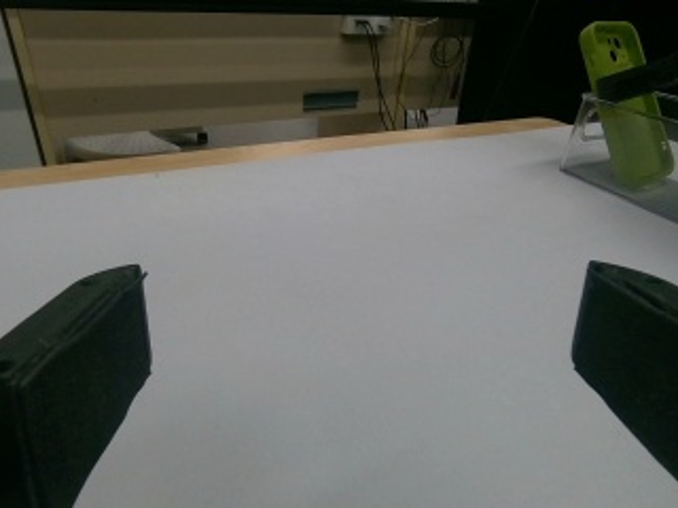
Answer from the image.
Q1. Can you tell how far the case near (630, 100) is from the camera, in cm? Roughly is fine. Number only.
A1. 41

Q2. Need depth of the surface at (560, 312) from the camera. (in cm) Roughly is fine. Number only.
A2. 26

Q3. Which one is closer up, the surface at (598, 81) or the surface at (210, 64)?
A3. surface at (598, 81)

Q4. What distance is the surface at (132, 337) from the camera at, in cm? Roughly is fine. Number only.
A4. 8

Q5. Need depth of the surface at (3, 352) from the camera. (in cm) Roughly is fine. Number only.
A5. 6

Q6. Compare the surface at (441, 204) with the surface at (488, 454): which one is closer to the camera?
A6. surface at (488, 454)

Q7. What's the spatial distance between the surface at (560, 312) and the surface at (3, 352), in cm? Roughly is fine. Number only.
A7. 27

